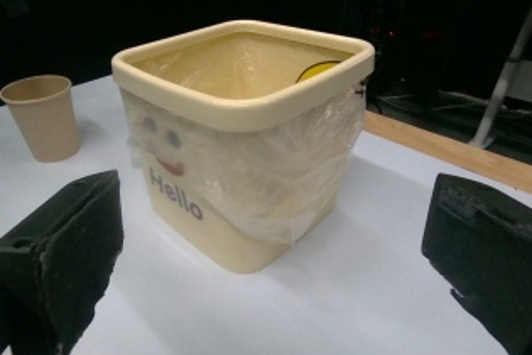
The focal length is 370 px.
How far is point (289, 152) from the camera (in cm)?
23.1
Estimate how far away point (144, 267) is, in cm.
29.8
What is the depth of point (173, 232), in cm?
33.1
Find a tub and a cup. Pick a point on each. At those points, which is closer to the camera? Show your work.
Tub: pixel (242, 141), depth ≈ 21.2 cm
Cup: pixel (39, 117), depth ≈ 38.9 cm
Compare the depths: 21.2 < 38.9
Closer: tub
